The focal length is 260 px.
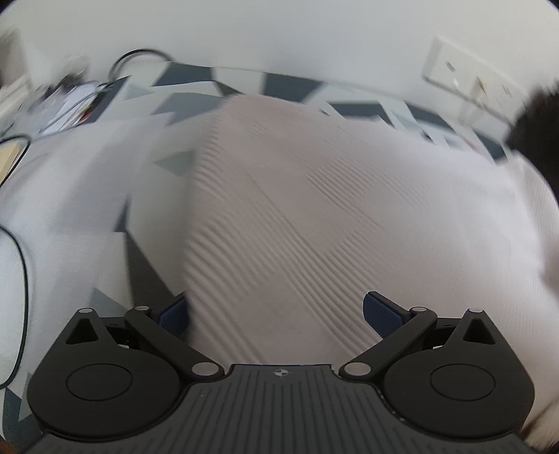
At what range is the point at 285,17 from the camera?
1.022 feet

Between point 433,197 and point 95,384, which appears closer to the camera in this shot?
point 95,384

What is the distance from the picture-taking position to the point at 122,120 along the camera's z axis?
28.4 cm

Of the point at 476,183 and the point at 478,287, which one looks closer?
the point at 478,287

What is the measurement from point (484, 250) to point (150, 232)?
1.011 ft

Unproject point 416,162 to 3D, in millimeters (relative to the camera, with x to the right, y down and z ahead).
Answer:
(151, -77, 255)

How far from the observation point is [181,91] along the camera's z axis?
328 millimetres

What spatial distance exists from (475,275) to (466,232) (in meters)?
0.050

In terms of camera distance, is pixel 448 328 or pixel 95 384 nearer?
pixel 95 384

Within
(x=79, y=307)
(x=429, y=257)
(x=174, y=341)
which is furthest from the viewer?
(x=429, y=257)

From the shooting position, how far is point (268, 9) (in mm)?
297

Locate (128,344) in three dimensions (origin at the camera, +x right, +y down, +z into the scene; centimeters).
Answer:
(-5.7, 4.2, 7.9)

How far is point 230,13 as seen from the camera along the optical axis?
294 mm

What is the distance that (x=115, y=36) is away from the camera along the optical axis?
0.306 meters

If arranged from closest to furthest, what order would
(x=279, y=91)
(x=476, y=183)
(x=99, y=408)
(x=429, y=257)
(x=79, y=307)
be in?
(x=99, y=408)
(x=79, y=307)
(x=429, y=257)
(x=476, y=183)
(x=279, y=91)

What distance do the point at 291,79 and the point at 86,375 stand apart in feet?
1.446

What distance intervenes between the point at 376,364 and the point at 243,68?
45.8 centimetres

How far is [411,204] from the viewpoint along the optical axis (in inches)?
8.72

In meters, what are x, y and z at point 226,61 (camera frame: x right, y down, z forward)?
(-0.091, -0.286, 0.364)

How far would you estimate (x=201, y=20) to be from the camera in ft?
0.966

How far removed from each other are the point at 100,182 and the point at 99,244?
3.18 inches

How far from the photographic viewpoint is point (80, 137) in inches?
10.28

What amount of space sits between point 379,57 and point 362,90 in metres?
0.074
